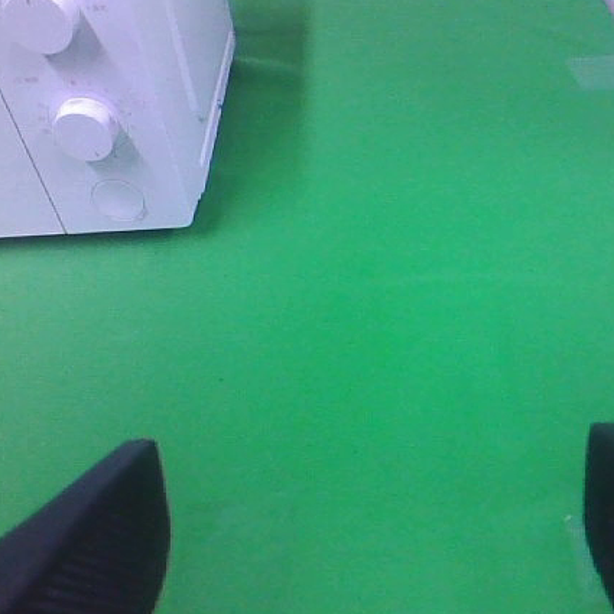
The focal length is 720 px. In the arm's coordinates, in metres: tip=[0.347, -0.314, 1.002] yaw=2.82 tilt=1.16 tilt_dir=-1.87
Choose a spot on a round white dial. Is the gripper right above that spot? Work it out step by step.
Round white dial: at (39, 9)
Where the gripper would land: below the image
Error right in the image ≈ -0.170 m
Error up in the image ≈ 0.325 m
Image right, in the arm's axes = (cos(yaw), sin(yaw)) = (cos(2.82), sin(2.82)) = (-0.949, 0.316)
Image up, in the arm's axes = (-sin(yaw), cos(yaw)) = (-0.316, -0.949)
Move = error right × image right + error up × image up = -0.170 × (-0.949, 0.316) + 0.325 × (-0.316, -0.949) = (0.059, -0.362) m
New position = tip + move = (0.347, -0.314) + (0.059, -0.362) = (0.406, -0.676) m
Length of the move = √(0.059² + (-0.362)²) = 0.367 m
Lined up (within 0.02 m)? 0.367 ≥ 0.02, so no
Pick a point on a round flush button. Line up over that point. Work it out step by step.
Round flush button: at (117, 197)
Where the gripper would land: below the image
Error right in the image ≈ -0.170 m
Error up in the image ≈ 0.344 m
Image right, in the arm's axes = (cos(yaw), sin(yaw)) = (cos(2.82), sin(2.82)) = (-0.949, 0.316)
Image up, in the arm's axes = (-sin(yaw), cos(yaw)) = (-0.316, -0.949)
Move = error right × image right + error up × image up = -0.170 × (-0.949, 0.316) + 0.344 × (-0.316, -0.949) = (0.053, -0.380) m
New position = tip + move = (0.347, -0.314) + (0.053, -0.380) = (0.400, -0.694) m
Length of the move = √(0.053² + (-0.380)²) = 0.384 m
Already lined up (within 0.02 m)? 0.384 ≥ 0.02, so no
